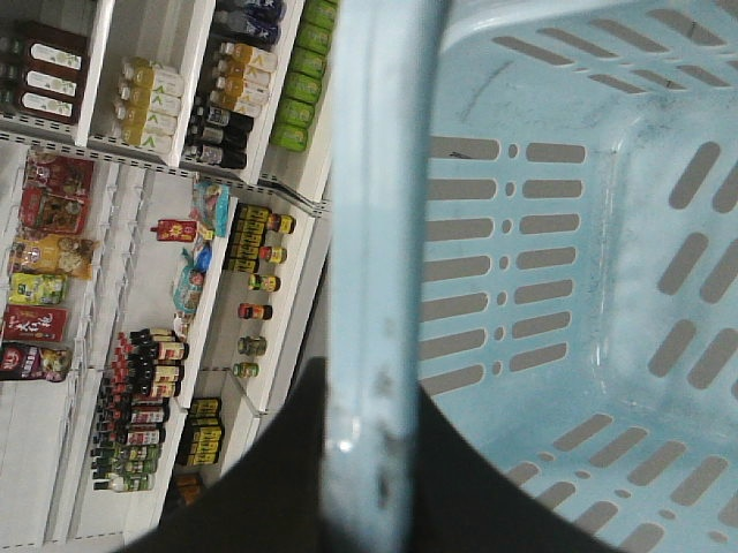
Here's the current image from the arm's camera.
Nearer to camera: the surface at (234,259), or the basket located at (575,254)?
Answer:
The basket located at (575,254) is closest.
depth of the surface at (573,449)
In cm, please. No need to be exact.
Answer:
Close to 27 cm.
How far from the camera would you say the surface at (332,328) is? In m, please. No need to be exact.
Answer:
The depth is 0.09 m.
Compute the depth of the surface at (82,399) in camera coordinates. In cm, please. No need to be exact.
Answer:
Around 234 cm.
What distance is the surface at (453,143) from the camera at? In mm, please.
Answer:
Its depth is about 262 mm.
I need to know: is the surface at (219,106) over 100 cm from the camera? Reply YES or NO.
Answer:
YES
